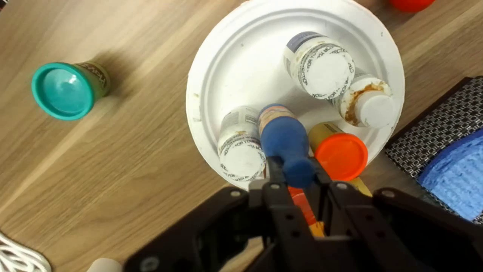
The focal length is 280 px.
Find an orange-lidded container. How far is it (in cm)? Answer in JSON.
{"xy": [339, 149], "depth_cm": 26.0}
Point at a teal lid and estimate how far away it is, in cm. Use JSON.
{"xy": [62, 91], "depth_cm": 24.4}
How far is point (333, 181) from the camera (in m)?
0.13
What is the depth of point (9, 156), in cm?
32.5
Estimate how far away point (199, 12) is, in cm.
26.3
